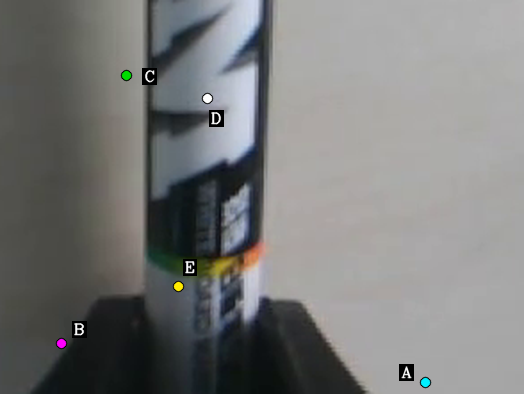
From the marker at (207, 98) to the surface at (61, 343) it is 5 cm.
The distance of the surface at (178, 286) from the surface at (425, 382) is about 7 cm.
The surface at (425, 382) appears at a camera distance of 15 cm.
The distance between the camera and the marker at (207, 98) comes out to 9 cm.
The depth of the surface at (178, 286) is 10 cm.
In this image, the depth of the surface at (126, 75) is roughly 11 cm.
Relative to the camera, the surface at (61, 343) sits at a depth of 12 cm.
